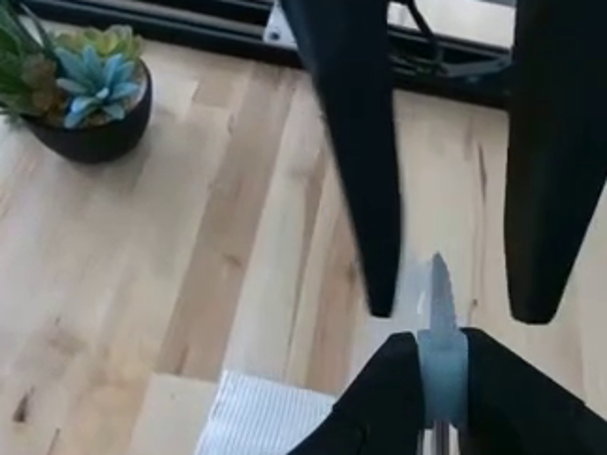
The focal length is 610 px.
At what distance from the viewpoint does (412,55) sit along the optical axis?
1.976ft

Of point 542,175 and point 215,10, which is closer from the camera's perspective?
point 542,175

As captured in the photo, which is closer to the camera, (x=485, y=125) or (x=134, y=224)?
(x=134, y=224)

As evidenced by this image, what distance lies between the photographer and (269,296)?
0.458 m

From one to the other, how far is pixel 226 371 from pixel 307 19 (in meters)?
0.340

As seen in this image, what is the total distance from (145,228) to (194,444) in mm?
175

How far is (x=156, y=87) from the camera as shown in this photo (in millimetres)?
579

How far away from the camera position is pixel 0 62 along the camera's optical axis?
438 mm

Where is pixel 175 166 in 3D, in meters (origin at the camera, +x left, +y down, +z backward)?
(0.104, -0.050, -0.525)

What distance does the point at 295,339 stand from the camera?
0.439 meters

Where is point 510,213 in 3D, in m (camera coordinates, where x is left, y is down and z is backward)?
(-0.035, -0.002, -0.098)

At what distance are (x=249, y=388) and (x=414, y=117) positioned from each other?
1.040ft

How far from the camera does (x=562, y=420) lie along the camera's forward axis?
0.218 ft

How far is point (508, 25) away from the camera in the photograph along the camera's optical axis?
26.43 inches

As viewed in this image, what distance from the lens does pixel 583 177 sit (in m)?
0.085

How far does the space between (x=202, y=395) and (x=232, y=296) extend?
0.078 m

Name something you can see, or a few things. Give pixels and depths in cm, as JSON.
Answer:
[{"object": "potted succulent", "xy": [74, 87], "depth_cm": 44.0}]

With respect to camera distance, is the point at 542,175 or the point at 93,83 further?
the point at 93,83
